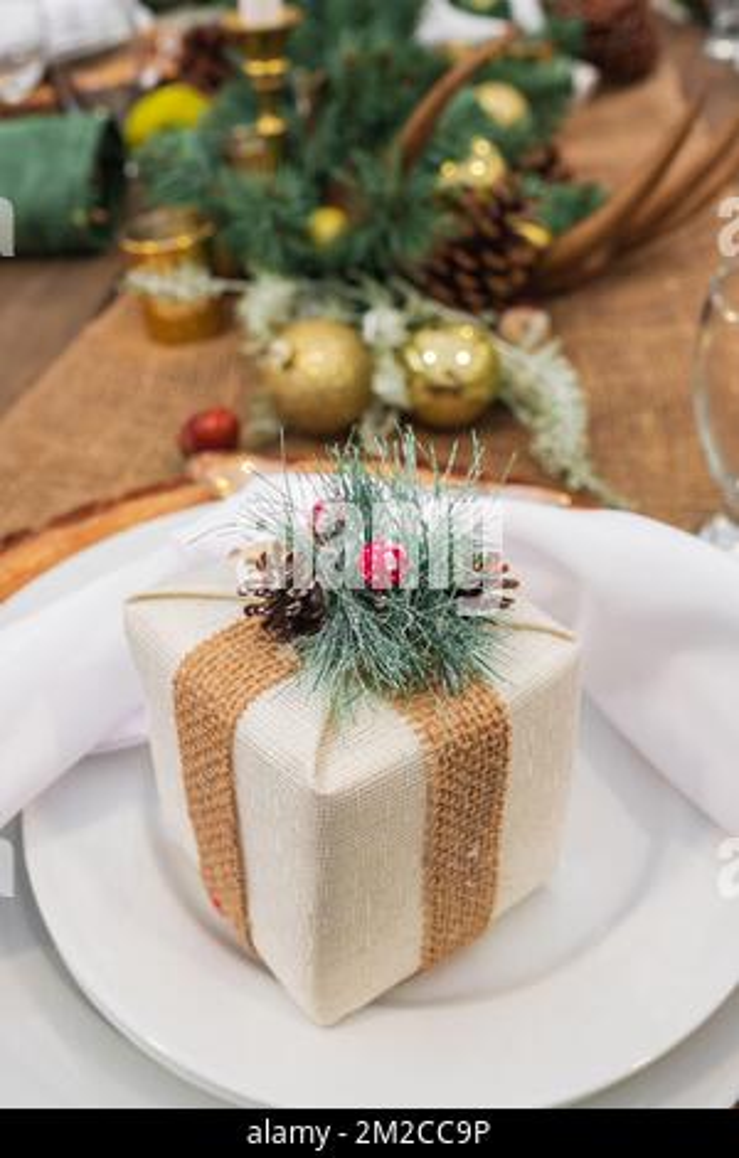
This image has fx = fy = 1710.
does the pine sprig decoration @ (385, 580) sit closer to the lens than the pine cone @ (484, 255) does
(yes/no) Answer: yes
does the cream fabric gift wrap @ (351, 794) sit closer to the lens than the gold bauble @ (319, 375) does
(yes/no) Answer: yes
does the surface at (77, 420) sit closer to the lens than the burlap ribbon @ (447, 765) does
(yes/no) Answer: no
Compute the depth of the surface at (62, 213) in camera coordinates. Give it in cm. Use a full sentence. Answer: The z-distance from the camera to the surface at (62, 213) is 101.5 cm.
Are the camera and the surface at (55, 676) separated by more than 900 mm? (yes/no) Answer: no
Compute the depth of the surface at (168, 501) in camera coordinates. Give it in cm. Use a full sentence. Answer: From where the picture was taken, the surface at (168, 501) is about 62.7 cm away.
